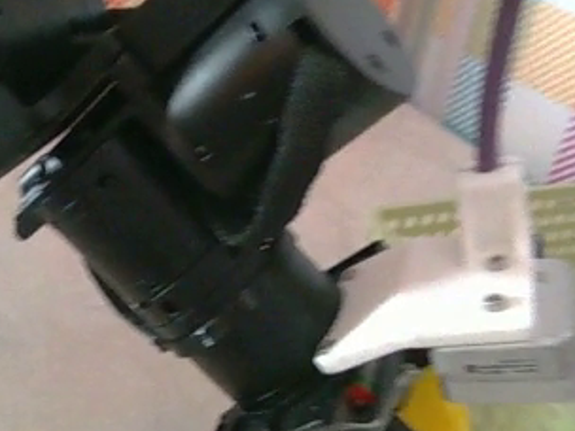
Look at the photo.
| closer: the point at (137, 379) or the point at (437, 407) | The point at (437, 407). |
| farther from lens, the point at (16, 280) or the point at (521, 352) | The point at (16, 280). |
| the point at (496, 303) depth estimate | 9.0 inches. |
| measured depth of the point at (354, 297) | 10.2 inches. |
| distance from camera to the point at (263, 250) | 9.3 inches. |
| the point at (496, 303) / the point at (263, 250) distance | 2.8 inches. |
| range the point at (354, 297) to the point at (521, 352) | 2.3 inches. |
